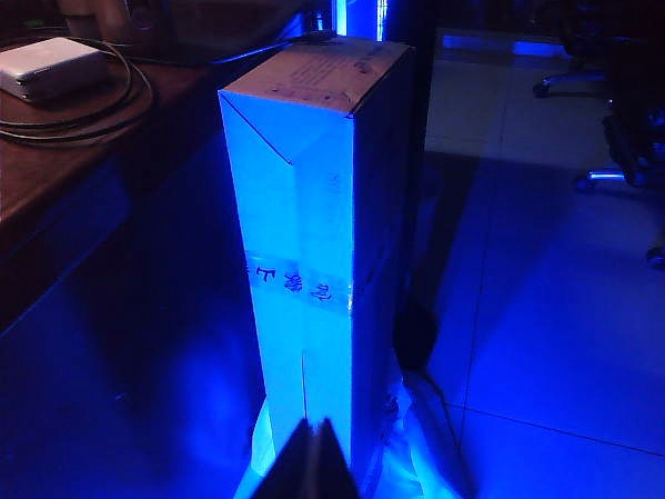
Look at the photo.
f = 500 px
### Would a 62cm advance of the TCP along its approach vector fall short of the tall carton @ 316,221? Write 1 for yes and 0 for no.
0

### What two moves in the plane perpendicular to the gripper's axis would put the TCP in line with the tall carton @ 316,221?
3.6cm left; 14.0cm down

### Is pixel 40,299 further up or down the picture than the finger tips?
up

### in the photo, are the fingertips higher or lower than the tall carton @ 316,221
lower

